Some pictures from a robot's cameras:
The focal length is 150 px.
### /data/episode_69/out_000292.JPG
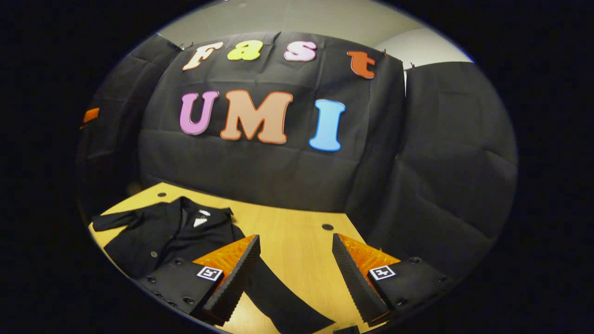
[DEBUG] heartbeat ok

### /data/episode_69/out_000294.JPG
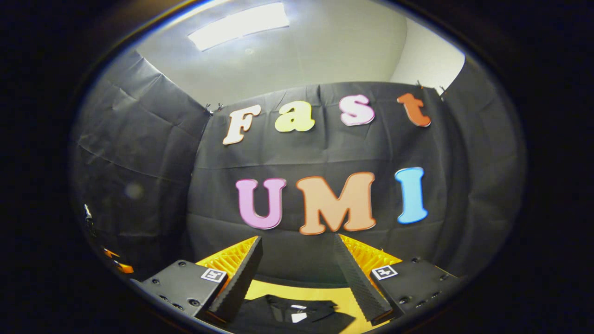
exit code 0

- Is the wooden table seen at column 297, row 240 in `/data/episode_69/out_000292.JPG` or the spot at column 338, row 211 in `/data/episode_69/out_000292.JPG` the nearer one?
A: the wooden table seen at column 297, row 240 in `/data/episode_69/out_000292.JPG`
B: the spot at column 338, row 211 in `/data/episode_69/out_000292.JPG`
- A
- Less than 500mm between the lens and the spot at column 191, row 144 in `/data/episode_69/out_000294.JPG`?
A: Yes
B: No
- B
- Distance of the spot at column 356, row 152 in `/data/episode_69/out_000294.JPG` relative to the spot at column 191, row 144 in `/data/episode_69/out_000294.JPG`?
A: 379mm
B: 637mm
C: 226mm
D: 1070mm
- D
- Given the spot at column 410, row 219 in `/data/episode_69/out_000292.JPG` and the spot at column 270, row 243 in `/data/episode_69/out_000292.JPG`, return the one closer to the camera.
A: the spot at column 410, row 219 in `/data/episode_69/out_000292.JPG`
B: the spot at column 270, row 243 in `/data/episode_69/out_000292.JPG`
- B
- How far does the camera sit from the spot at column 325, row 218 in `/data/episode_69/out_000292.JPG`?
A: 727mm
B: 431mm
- A
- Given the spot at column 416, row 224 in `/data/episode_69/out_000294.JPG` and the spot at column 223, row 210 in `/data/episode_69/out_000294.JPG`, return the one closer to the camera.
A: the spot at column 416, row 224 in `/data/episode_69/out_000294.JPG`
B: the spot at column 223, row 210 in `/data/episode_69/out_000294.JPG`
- A
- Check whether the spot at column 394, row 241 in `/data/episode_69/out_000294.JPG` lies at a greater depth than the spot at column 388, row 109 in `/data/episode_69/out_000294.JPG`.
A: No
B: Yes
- A
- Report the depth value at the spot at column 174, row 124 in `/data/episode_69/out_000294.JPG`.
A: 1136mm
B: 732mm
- B
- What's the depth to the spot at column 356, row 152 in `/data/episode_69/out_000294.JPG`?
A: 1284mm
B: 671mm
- B
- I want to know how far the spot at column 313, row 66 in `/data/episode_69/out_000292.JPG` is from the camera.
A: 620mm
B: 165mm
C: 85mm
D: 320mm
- A
